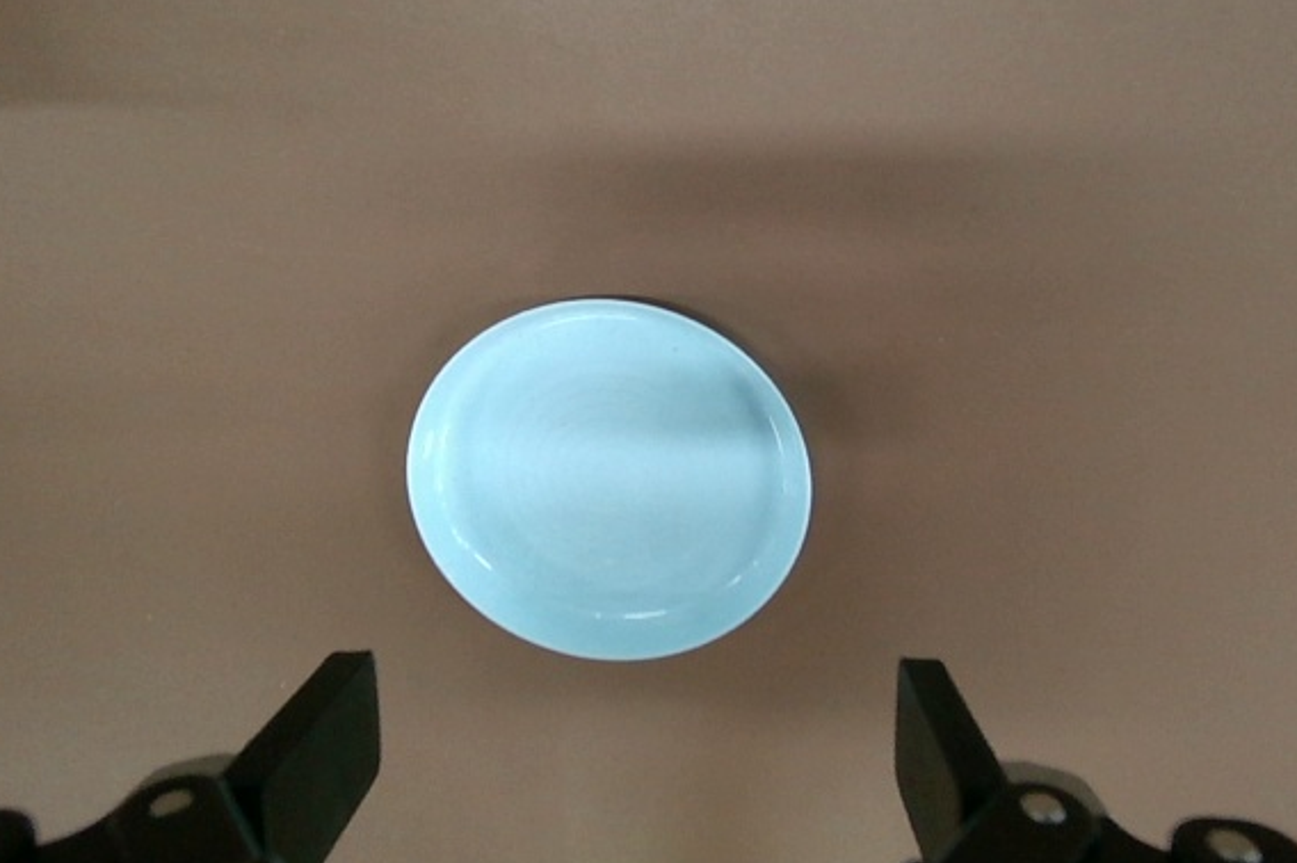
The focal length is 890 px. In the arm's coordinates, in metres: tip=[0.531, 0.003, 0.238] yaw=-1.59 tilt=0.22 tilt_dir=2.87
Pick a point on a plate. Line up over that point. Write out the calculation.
Plate: pixel (610, 487)
Going straight down, the gripper lands at: (702, 325)
Error right in the image ≈ -0.044 m
Error up in the image ≈ -0.081 m
Image right, in the arm's axes = (cos(yaw), sin(yaw)) = (cos(-1.59), sin(-1.59)) = (-0.019, -1.000)
Image up, in the arm's axes = (-sin(yaw), cos(yaw)) = (1.000, -0.019)
Move = error right * image right + error up * image up = -0.044 * (-0.019, -1.000) + (-0.081) * (1.000, -0.019) = (-0.080, 0.046) m
New position = tip + move = (0.531, 0.003) + (-0.080, 0.046) = (0.451, 0.049) m
Length of the move = sqrt((-0.080)^2 + 0.046^2) = 0.092 m
Lined up before moving (within 0.02 m)? 0.092 >= 0.02, so no
